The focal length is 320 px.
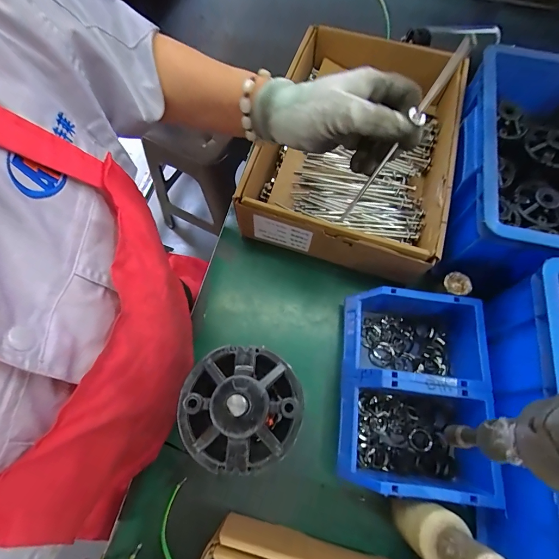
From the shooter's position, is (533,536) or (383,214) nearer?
(533,536)

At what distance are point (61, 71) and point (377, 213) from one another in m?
0.376

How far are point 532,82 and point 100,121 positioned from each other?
62.8cm

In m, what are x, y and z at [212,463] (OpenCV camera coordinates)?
(-0.037, 0.102, 0.179)

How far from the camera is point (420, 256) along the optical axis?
38.1 centimetres

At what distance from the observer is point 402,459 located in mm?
375

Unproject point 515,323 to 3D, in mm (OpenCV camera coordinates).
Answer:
(258, 48, 351)

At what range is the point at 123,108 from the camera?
27.9 centimetres

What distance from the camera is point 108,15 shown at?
0.989 ft

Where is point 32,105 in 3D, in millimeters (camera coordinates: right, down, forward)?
(-151, -107, 196)

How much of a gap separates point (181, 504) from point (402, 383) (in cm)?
27.6

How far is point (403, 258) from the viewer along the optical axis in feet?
1.273

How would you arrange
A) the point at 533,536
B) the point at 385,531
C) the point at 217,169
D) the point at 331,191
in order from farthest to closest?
1. the point at 217,169
2. the point at 331,191
3. the point at 385,531
4. the point at 533,536

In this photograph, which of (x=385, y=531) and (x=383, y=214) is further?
(x=383, y=214)

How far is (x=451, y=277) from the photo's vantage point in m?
0.407

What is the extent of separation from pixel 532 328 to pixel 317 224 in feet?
0.832

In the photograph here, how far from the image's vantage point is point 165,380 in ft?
0.928

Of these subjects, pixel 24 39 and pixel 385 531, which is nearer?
pixel 24 39

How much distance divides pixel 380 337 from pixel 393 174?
245 mm

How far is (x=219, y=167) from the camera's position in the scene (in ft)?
3.084

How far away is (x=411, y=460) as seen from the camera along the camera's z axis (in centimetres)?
37.5

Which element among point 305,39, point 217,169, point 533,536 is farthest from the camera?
point 217,169

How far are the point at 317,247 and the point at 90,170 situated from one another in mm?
288
